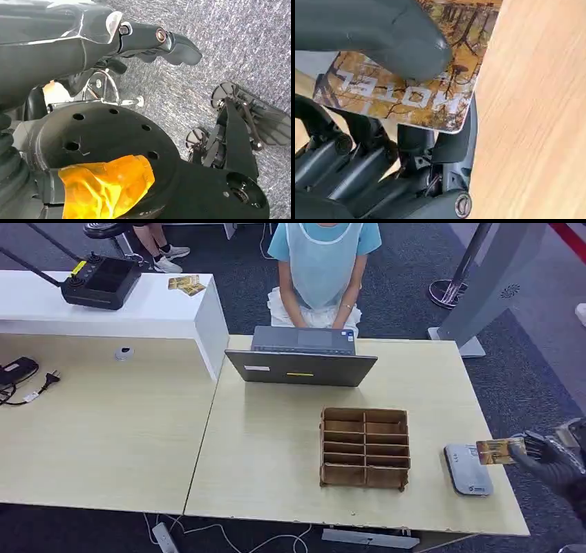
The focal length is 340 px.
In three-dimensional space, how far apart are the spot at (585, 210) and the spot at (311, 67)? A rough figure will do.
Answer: ~317 mm
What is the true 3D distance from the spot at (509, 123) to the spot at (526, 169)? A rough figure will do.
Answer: 51 mm or so.
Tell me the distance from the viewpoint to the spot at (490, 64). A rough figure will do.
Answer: The camera is 310 mm from the spot at (490, 64).
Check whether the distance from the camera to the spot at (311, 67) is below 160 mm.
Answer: No.
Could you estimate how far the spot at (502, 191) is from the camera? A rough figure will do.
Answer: I'd estimate 324 mm.
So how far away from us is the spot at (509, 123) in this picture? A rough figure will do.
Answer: Roughly 322 mm from the viewpoint.
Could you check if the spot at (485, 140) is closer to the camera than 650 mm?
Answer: Yes.
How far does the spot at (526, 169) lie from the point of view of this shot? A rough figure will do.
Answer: Looks like 333 mm.
